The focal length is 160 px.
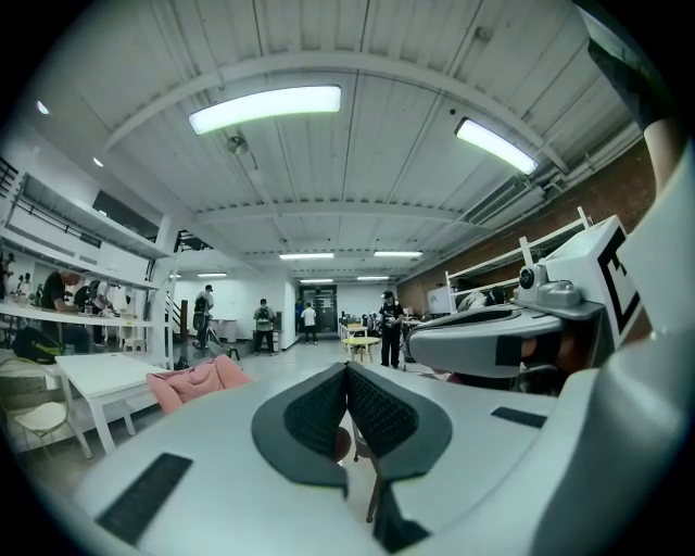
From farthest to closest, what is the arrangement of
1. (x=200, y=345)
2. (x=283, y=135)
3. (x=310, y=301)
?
(x=310, y=301) > (x=200, y=345) > (x=283, y=135)

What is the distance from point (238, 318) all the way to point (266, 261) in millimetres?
2211

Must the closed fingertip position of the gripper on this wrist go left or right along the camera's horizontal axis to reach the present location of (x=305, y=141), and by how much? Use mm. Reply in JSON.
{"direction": "left", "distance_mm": 452}

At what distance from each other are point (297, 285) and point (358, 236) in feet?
10.015

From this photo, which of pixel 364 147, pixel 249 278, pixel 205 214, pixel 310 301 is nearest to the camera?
pixel 364 147

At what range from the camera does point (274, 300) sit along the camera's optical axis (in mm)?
4996

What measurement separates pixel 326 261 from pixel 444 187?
3687 mm

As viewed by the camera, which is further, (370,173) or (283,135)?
(370,173)

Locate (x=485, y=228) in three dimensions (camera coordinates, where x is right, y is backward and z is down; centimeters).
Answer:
(319.8, -300.7, -120.7)

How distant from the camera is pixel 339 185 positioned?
7.150 ft

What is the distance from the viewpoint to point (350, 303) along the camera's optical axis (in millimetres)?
5763

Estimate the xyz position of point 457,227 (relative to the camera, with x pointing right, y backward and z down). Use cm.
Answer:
(259.0, -329.7, -125.0)

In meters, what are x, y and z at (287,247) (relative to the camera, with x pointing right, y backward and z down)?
(-1.537, -4.106, -0.892)

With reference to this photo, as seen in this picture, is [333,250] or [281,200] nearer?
[281,200]

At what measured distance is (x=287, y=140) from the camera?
1.411 metres

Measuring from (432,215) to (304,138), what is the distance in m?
2.391

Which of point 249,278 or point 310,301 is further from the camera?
point 310,301

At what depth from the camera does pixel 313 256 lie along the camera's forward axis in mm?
3665

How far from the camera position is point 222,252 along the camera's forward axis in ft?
10.869

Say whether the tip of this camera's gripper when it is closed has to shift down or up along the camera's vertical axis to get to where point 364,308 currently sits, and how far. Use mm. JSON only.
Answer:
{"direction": "down", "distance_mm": 940}

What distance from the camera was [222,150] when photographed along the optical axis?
1317mm

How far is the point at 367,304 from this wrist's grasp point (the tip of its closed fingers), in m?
5.802

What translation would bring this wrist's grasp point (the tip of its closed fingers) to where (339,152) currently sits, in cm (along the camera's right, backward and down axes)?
(-8.7, -152.9, -156.4)

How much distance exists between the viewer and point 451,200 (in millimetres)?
2443

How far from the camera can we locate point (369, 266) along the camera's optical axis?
5.522 m

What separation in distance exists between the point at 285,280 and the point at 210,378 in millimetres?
4576

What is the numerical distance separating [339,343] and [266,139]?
589.3 cm
